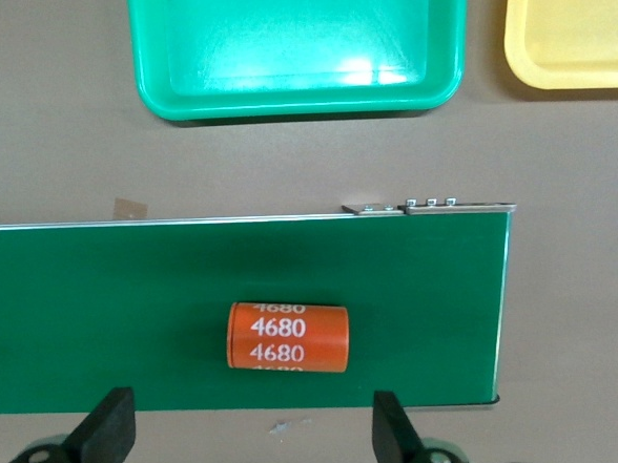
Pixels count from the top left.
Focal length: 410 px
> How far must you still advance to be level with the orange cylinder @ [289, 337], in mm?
101
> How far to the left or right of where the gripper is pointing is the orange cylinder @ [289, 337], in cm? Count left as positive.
-1.5
